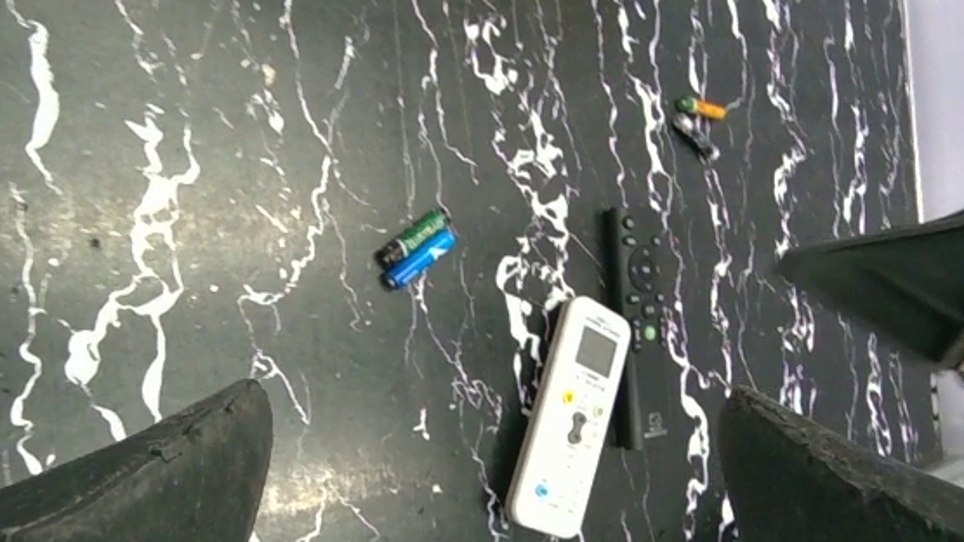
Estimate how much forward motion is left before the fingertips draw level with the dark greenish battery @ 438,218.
About 20.0 cm
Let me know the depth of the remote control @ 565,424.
About 41.7 cm
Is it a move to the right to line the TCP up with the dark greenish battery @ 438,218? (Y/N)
N
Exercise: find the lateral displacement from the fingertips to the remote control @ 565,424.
Right 3.6 cm
